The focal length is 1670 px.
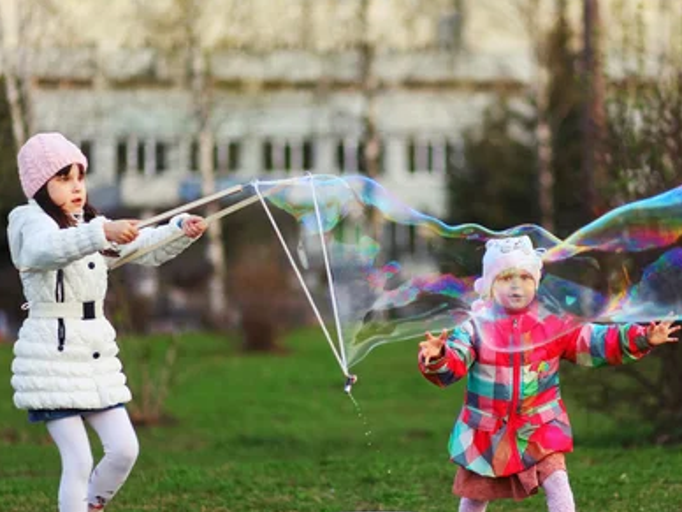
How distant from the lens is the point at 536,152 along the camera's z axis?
39.1 meters

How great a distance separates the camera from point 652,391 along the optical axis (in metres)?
13.3

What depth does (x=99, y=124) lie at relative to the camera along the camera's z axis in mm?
34910

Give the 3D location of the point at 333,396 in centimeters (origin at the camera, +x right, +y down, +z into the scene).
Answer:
(-10, 174, 2076)

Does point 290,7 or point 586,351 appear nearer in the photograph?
point 586,351

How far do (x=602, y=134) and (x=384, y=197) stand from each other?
231 inches

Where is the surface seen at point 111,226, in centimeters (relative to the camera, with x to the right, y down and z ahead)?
(-92, -12, 677)

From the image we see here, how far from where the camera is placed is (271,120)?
51.8 metres

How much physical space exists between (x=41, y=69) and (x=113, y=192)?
1239cm

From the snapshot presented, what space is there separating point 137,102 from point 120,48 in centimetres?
381

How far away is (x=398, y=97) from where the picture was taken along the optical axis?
52835mm

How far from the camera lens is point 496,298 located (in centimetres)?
767

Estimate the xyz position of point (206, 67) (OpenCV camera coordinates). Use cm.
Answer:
(-279, -391, 3492)

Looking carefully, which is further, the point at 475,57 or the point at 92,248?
the point at 475,57

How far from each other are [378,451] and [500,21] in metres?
28.8

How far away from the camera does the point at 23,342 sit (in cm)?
703

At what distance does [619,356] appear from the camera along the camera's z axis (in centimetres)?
755

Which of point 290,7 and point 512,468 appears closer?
point 512,468

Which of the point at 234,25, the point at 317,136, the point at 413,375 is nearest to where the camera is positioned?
the point at 413,375

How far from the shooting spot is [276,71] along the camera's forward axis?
145ft

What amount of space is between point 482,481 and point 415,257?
3442cm

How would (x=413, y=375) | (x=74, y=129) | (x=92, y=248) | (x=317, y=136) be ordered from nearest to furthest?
(x=92, y=248)
(x=413, y=375)
(x=74, y=129)
(x=317, y=136)

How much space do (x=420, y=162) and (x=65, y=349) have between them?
4864 centimetres
